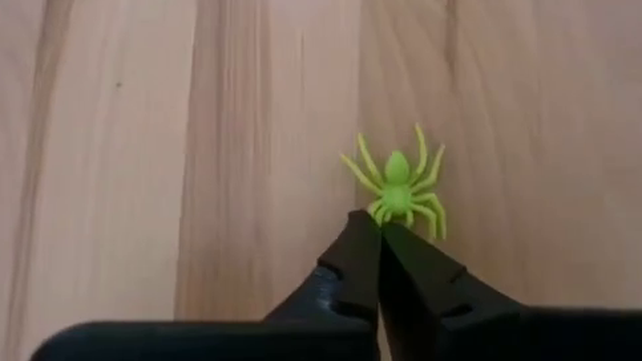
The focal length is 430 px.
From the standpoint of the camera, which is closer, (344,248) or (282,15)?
(344,248)

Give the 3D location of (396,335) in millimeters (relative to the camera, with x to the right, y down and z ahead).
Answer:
(15, 30, 83)

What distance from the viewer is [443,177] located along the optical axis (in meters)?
0.103

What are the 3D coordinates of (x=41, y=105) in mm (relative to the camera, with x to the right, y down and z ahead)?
(-71, -19, 109)

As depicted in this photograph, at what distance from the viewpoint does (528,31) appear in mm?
104

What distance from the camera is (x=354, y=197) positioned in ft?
0.343

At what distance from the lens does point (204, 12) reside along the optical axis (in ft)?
0.357

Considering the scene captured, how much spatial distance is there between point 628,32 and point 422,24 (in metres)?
0.051

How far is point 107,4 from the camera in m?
0.110

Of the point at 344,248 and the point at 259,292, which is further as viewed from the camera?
the point at 259,292

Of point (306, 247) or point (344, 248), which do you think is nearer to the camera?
point (344, 248)

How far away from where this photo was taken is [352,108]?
10.6 centimetres

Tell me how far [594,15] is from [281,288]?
102 mm

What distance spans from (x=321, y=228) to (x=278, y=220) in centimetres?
1.0

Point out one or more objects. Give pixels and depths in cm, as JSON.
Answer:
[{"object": "lime-green spider trinket", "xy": [398, 197], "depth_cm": 10.2}]

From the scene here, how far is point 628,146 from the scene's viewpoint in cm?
10.0

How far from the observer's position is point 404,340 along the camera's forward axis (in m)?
0.078

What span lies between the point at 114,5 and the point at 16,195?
0.054m
